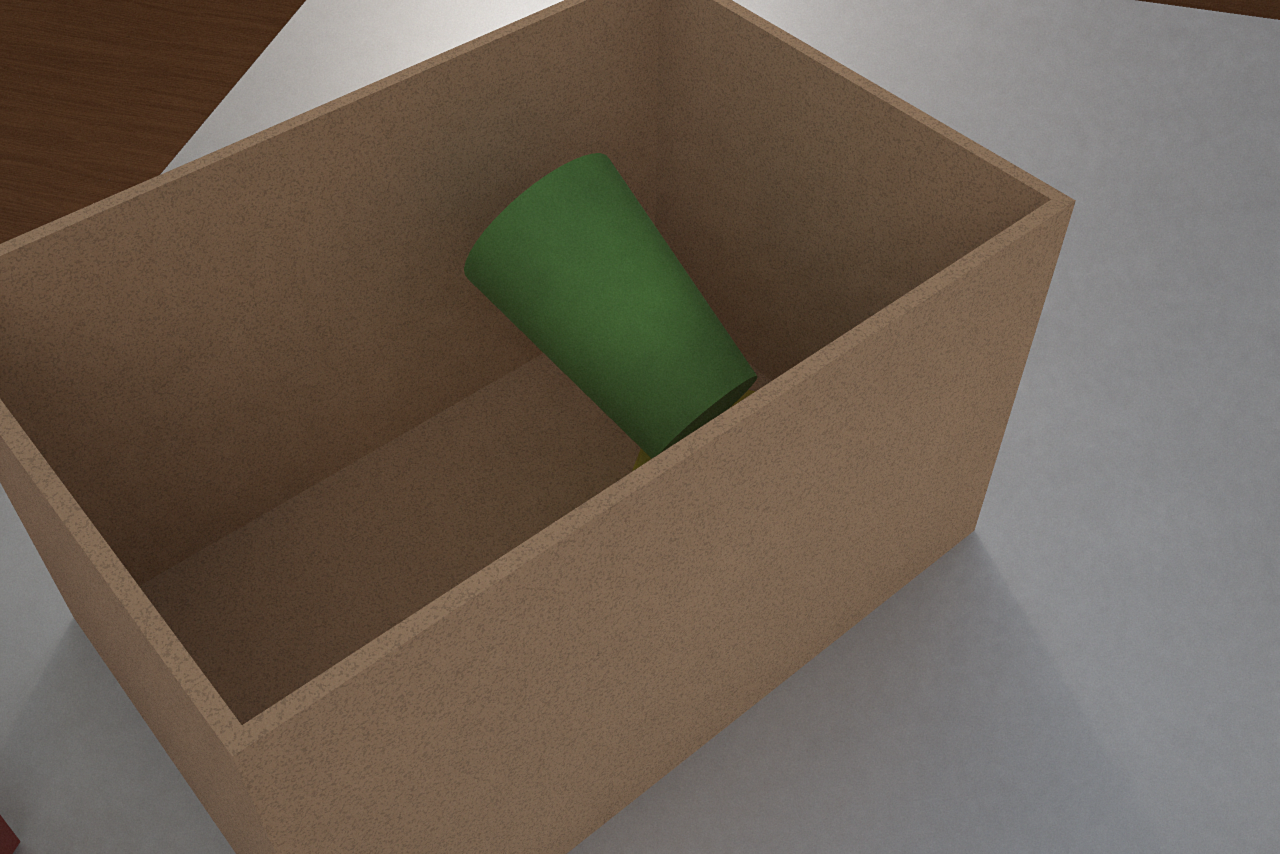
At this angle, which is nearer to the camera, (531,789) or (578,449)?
(531,789)

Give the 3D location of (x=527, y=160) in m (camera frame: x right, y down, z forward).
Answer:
(-0.045, -0.106, 0.534)

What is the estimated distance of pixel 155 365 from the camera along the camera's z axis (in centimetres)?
46.8

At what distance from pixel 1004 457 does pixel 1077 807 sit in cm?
16.2

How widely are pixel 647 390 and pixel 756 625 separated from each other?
0.089 m

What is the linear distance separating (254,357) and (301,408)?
38mm

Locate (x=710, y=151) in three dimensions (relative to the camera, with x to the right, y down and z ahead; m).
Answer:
(0.029, -0.114, 0.554)

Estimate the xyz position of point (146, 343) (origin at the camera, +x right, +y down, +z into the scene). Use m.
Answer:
(-0.170, -0.029, 0.460)

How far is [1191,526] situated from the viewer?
552mm

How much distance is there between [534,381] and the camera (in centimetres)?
60.3

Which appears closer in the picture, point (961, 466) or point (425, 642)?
point (425, 642)

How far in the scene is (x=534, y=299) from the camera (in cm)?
47.0

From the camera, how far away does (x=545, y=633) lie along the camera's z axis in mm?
355

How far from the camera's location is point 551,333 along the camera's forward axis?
1.554ft

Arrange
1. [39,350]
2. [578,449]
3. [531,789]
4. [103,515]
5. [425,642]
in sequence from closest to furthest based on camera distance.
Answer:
[425,642] < [531,789] < [39,350] < [103,515] < [578,449]

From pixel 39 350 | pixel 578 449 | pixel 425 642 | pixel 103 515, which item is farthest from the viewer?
pixel 578 449

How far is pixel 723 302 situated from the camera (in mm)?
603

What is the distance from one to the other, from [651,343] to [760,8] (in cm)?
43.3

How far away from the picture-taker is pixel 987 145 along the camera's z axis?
2.392 ft

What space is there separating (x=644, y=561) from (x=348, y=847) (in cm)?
10.8

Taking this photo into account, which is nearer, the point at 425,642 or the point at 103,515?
the point at 425,642

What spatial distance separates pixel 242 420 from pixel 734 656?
8.23 inches

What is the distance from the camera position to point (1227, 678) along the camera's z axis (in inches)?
19.82
